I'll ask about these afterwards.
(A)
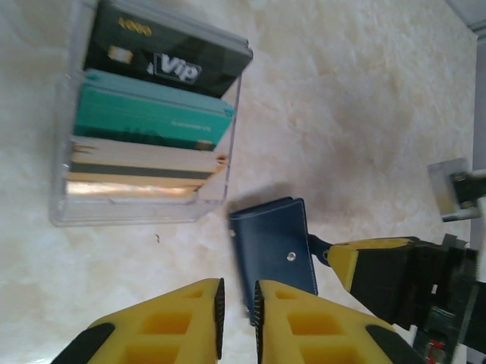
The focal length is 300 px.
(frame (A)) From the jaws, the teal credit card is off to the left as seen in the photo.
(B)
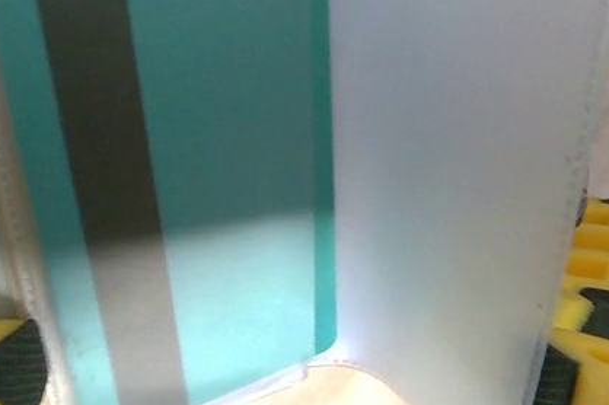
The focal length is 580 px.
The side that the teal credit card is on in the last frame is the left.
